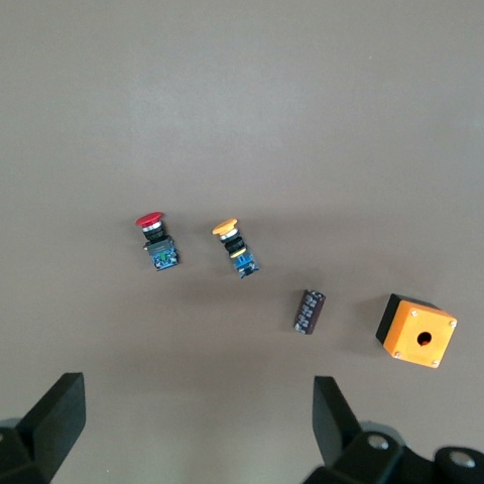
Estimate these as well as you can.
1. Is the gap between the fingertips and the red-capped button smaller than 80 centimeters?
Yes.
